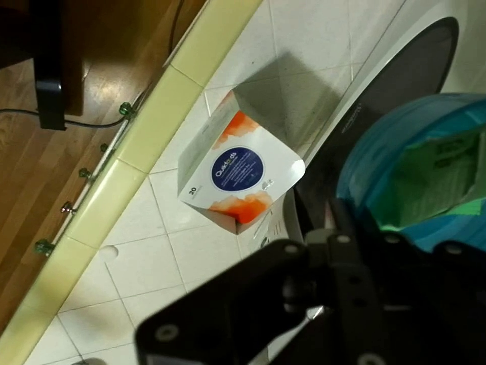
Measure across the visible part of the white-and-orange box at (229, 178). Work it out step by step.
True size ~ 13.3 cm
Endpoints: (202, 213), (268, 131)
Size in the image = sqrt((268 - 202)**2 + (213 - 131)**2) = 105 px
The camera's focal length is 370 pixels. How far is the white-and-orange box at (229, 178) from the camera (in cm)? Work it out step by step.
Distance from the camera = focal length * true size / size in the image = 370 * 13.3 / 105 = 46.9 cm
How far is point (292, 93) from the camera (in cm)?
54.8
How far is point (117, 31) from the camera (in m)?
1.277
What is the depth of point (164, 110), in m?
0.521
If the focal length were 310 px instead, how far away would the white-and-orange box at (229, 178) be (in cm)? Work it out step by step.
Distance from the camera = focal length * true size / size in the image = 310 * 13.3 / 105 = 39.3 cm
